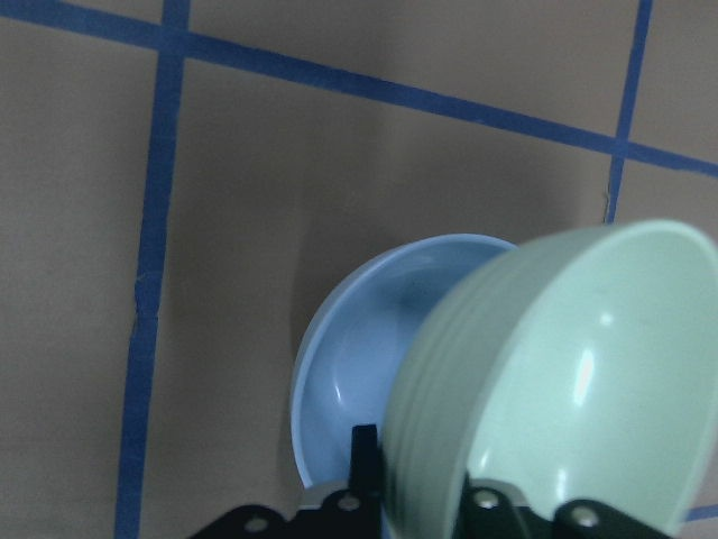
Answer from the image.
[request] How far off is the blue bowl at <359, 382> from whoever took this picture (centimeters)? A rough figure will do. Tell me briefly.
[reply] The distance from the camera to the blue bowl at <359, 382> is 24 cm.
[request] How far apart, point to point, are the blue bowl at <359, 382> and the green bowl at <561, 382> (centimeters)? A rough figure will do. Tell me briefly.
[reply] Straight-line distance, the blue bowl at <359, 382> to the green bowl at <561, 382>: 9 cm.
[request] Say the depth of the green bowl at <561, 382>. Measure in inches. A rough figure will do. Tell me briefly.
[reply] From the viewpoint of this photo, the green bowl at <561, 382> is 9 in away.
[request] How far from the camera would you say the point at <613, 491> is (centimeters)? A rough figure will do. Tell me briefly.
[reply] The z-distance from the camera to the point at <613, 491> is 21 cm.
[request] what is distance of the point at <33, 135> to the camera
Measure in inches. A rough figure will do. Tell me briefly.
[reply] In camera coordinates, the point at <33, 135> has a depth of 8 in.
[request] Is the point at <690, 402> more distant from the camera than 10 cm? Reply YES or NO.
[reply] YES
